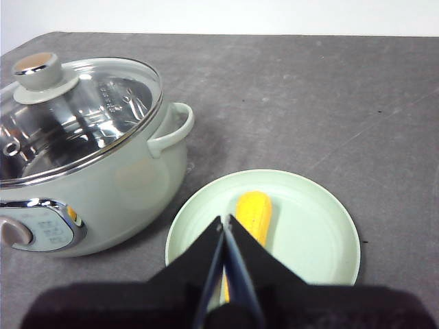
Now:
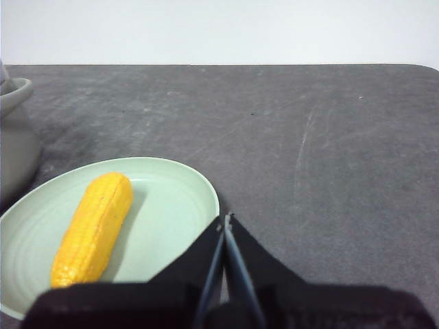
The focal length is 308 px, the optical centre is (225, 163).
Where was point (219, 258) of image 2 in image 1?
on the gripper
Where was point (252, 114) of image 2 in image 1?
[379, 111]
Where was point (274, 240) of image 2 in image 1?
[410, 278]
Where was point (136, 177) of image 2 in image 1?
[270, 188]
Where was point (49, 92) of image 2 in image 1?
[172, 71]
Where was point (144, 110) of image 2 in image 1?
[263, 100]
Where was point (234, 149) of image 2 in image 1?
[362, 159]
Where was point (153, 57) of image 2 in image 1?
[265, 26]
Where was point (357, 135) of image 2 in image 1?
out of view
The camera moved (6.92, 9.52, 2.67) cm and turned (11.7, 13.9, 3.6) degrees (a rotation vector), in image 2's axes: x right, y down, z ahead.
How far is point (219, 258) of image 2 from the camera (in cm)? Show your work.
Match in image 1: it moves with the camera, so can't triangulate
Estimated depth ≈ 10.9 cm
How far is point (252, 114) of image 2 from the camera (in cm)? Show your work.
Match in image 1: (379, 111)
Lens distortion: small
With the camera's turn undone = (379, 111) rotated by (-11.7, -13.9, -3.6) degrees = (291, 170)
Shift in y = 170 − 114 = 56 px
Pixels from centre = 170 − 163 = 7 px
Depth = (focal length × move down − pixels from centre × move ahead) ÷ shift = (308 × 9.52 − 7 × 2.67) ÷ 56 = (2932.16 − 18.69) ÷ 56 = 2913.47 ÷ 56 = 52.0 cm
